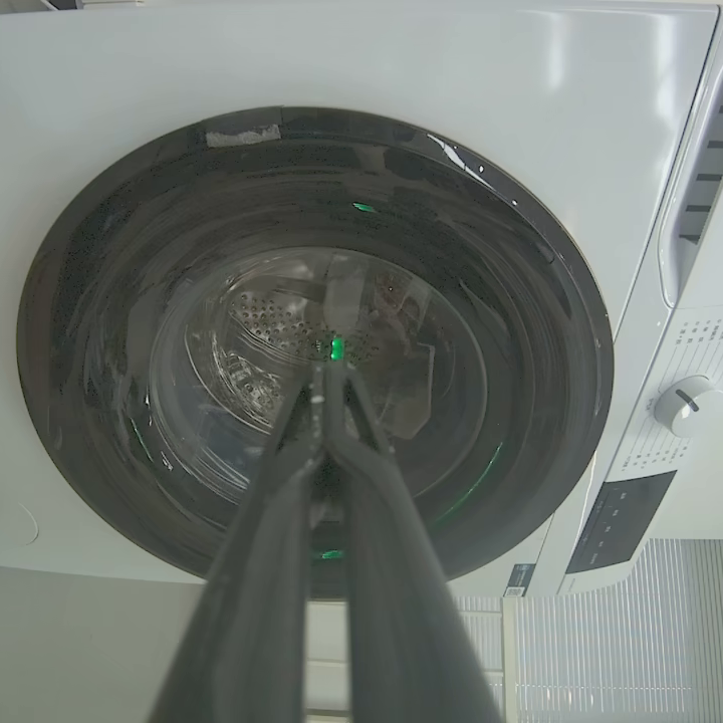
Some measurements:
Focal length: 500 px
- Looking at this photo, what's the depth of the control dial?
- 47 cm
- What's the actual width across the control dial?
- 6 cm
